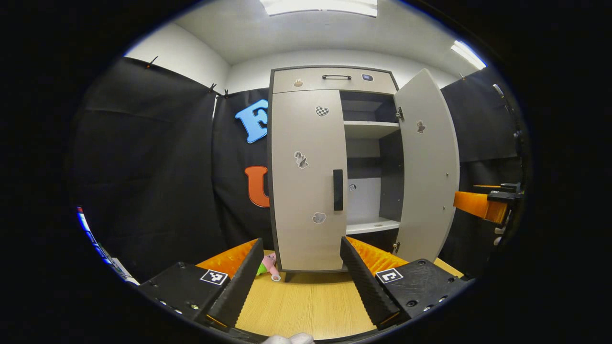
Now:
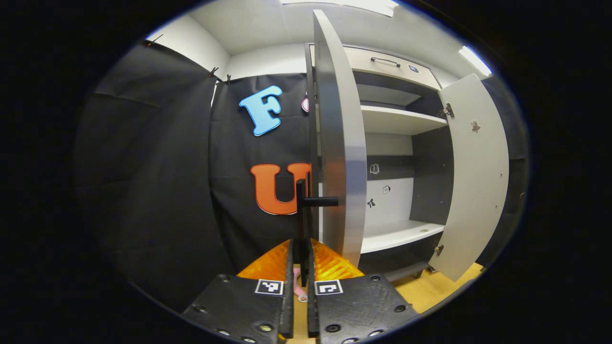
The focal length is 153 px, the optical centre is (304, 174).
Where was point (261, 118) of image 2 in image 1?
[253, 128]
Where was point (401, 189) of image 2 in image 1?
[369, 188]
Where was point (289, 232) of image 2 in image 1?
hidden
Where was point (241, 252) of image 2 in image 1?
[235, 238]
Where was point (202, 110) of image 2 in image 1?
[205, 122]
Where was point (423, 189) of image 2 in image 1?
[387, 188]
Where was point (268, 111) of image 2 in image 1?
[259, 122]
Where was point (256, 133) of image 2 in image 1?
[249, 140]
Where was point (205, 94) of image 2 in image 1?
[207, 108]
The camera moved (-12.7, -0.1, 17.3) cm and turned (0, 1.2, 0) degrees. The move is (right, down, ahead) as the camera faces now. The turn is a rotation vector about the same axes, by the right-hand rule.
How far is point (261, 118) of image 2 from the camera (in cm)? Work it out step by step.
Same point in image 1: (253, 128)
Lens distortion: too large to triangulate
Estimated depth ≈ 76.7 cm
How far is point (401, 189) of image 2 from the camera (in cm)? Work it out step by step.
Same point in image 1: (369, 188)
Lens distortion: too large to triangulate
Estimated depth ≈ 57.4 cm
